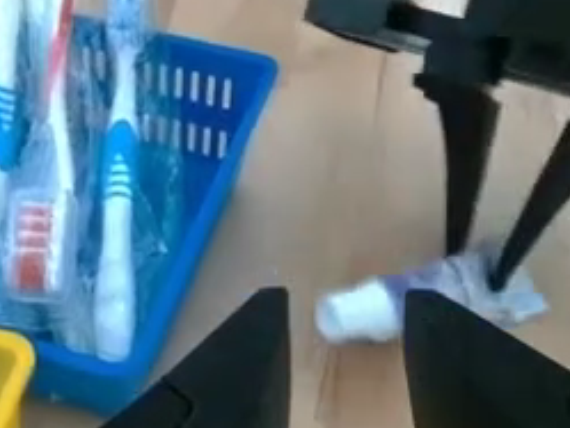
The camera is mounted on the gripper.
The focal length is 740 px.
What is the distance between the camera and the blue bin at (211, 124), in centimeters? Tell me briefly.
The blue bin at (211, 124) has a depth from the camera of 31.9 centimeters.
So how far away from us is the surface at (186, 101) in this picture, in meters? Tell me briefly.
The surface at (186, 101) has a depth from the camera of 0.316 meters.
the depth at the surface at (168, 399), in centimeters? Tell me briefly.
From the viewpoint of this photo, the surface at (168, 399) is 7.3 centimeters away.
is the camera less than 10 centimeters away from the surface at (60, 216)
No.
